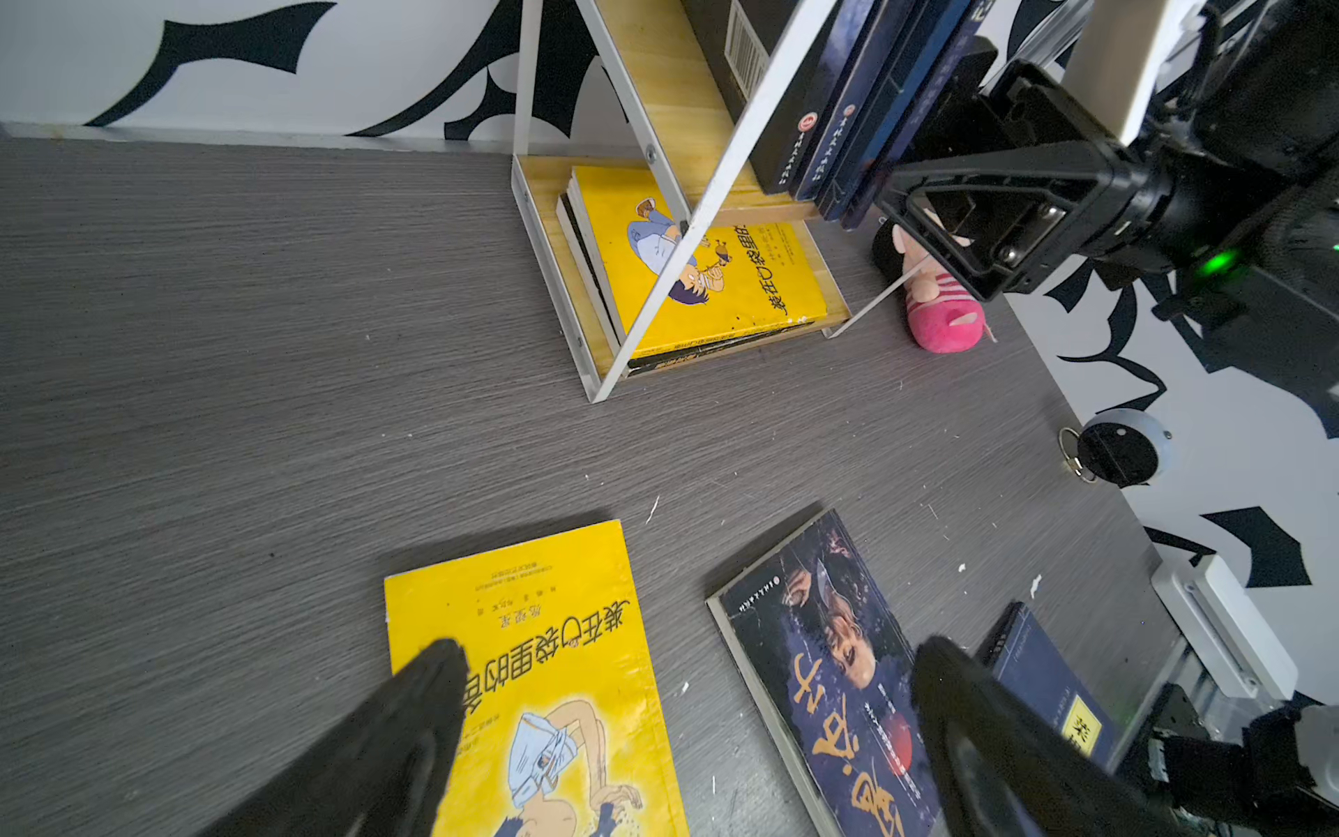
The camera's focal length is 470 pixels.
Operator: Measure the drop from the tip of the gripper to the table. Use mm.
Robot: 245 mm
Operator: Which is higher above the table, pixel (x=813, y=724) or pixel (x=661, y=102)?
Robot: Pixel (x=661, y=102)
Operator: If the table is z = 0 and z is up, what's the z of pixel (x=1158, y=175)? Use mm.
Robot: 289 mm
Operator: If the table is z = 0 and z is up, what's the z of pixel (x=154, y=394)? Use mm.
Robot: 0 mm
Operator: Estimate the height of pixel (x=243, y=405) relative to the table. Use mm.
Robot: 0 mm
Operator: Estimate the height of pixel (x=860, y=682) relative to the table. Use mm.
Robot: 16 mm
